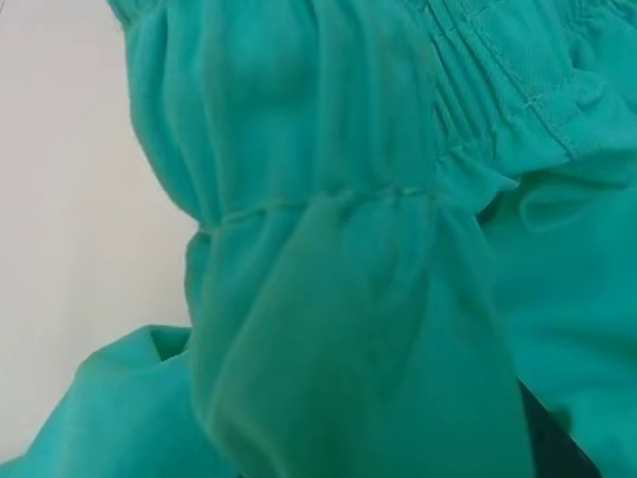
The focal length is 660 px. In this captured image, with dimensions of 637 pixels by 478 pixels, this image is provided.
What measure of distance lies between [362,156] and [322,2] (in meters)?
0.015

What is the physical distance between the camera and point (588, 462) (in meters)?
0.065

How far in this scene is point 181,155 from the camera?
67 millimetres

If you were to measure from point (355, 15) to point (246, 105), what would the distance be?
0.013m

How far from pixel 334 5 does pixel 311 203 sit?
0.019 metres

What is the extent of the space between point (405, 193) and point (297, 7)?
0.069 ft

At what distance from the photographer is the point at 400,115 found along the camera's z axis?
0.215 feet

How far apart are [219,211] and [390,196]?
0.017 meters

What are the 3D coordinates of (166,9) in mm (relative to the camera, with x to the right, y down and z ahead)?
(-15, -23, 67)

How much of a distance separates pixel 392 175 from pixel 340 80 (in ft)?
0.033

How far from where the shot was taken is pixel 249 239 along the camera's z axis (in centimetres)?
6.2

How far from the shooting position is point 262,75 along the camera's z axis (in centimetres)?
6.4

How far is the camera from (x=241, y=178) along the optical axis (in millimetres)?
63

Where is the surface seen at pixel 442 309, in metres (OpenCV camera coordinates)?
(0.012, 0.007, 0.064)

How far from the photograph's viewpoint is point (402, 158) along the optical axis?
0.214 feet

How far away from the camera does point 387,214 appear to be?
0.206 ft

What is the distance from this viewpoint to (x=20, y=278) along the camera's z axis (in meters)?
0.252

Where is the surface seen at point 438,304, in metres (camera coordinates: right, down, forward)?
(0.012, 0.006, 0.064)
